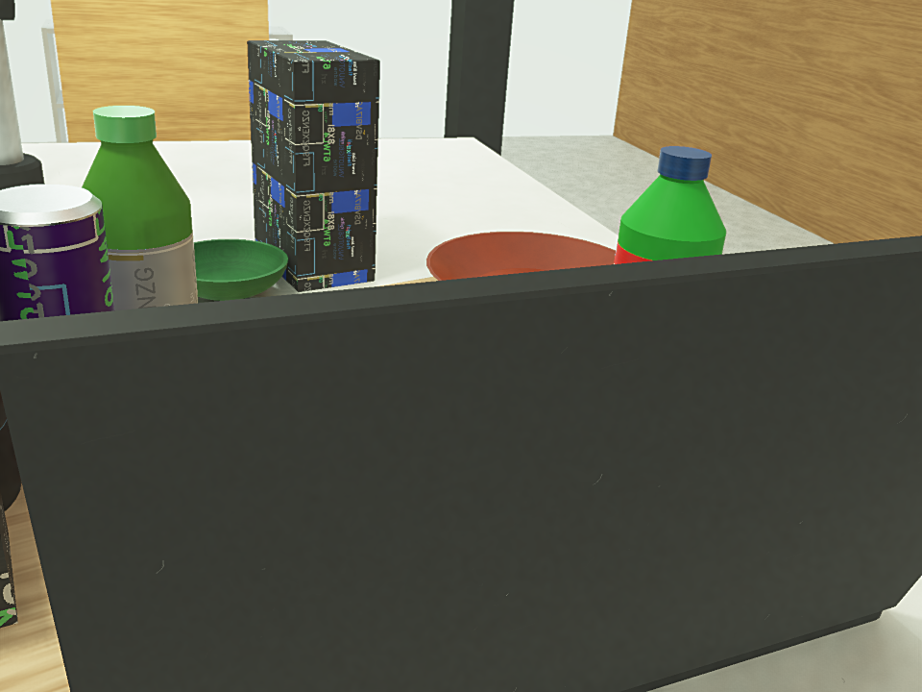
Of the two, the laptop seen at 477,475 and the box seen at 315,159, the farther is the box.
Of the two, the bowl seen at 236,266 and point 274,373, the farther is the bowl seen at 236,266.
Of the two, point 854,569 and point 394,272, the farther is point 394,272.
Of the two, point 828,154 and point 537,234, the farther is point 828,154.
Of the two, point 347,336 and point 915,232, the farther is point 915,232.
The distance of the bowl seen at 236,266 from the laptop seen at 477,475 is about 524 millimeters.
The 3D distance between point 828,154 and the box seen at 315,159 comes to 3682 millimeters.
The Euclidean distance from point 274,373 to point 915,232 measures 3751 millimeters.
